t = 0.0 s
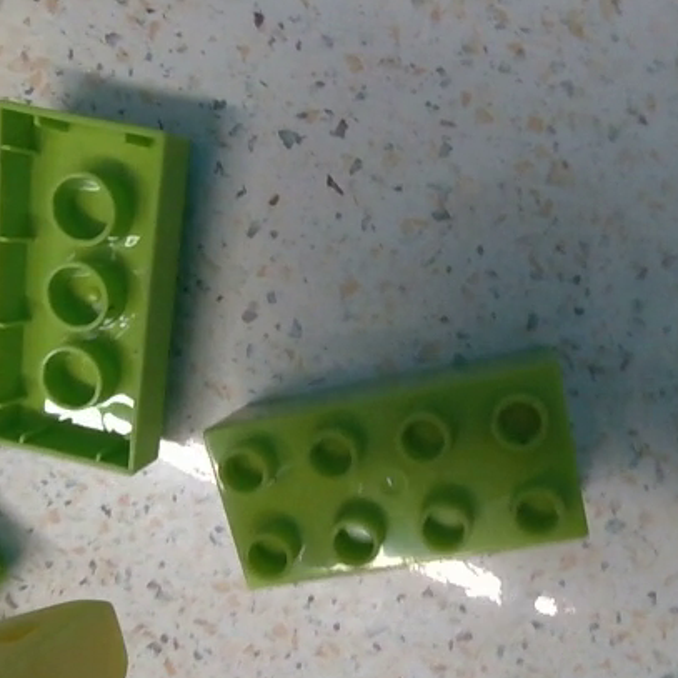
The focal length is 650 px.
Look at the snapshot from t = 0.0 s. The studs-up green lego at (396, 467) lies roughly 30 millimeters from the fingertips.
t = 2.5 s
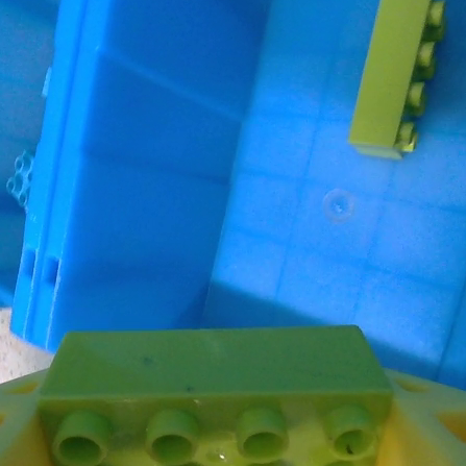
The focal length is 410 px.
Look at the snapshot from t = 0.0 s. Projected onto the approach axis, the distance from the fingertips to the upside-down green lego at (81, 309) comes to 49 millimeters.
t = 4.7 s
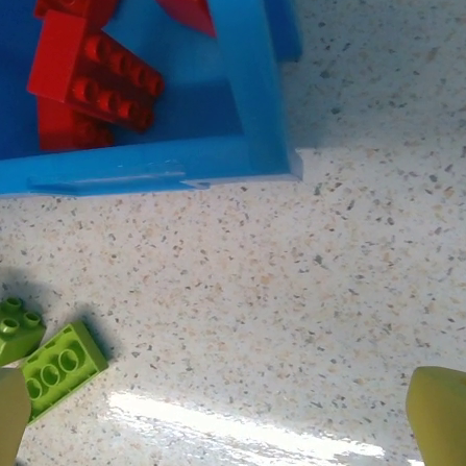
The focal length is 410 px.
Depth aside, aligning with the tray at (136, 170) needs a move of 30 millimeters to the left and 26 millimeters up.
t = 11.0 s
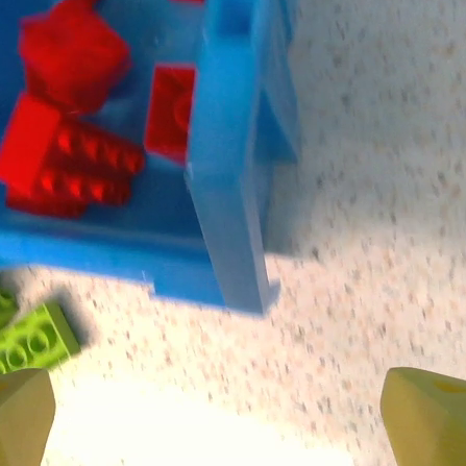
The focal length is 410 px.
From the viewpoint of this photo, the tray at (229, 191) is 79 millimeters away.
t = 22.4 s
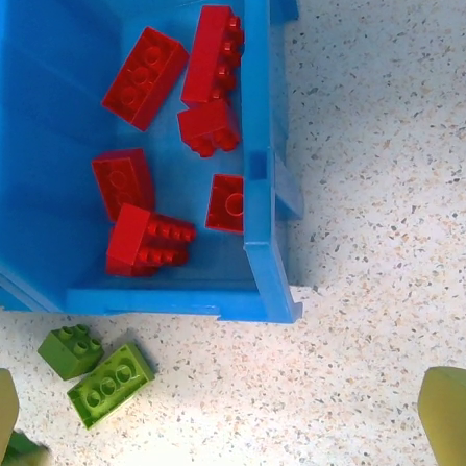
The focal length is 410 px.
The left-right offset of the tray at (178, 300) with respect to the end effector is 19 millimeters to the left.
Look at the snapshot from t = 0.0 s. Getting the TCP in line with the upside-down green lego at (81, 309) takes 69 millimeters to the left and 31 millimeters up.
